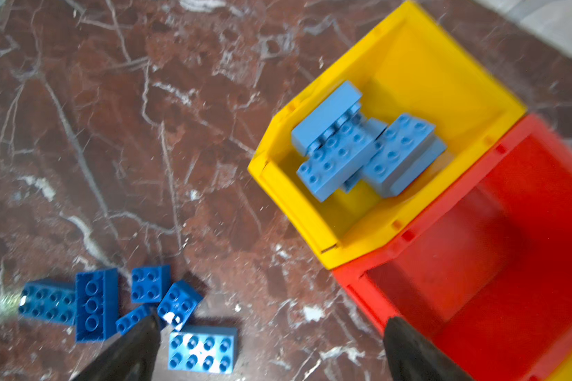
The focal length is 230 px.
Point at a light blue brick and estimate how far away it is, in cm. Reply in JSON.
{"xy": [347, 150], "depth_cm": 19.7}
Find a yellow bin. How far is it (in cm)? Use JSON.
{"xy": [411, 70], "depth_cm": 21.3}
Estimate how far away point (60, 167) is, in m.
0.281
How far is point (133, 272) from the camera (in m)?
0.241
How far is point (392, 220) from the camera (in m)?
0.167
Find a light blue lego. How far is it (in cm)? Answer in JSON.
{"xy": [202, 347], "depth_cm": 22.6}
